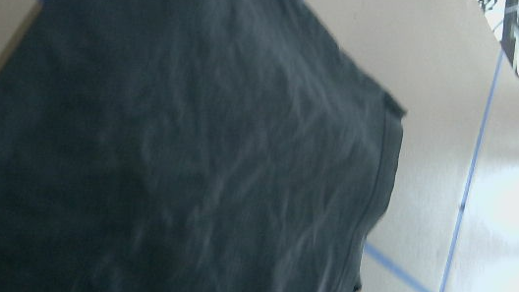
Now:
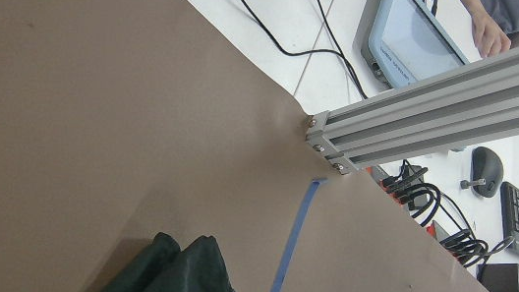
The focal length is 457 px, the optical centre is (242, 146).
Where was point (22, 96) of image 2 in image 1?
out of view
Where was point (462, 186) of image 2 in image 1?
out of view
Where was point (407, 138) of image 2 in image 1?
out of view
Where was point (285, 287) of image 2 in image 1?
out of view
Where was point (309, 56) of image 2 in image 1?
out of view
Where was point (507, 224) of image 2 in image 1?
[509, 16]
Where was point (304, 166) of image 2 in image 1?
out of view
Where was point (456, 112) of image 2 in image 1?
out of view
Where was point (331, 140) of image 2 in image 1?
out of view
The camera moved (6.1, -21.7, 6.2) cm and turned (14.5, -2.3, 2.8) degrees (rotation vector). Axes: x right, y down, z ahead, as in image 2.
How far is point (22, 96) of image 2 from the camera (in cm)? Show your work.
Match in image 1: out of view, so can't triangulate
Estimated depth ~ 29.8 cm
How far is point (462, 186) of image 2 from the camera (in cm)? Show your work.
Match in image 1: out of view, so can't triangulate
Estimated depth ~ 86.3 cm
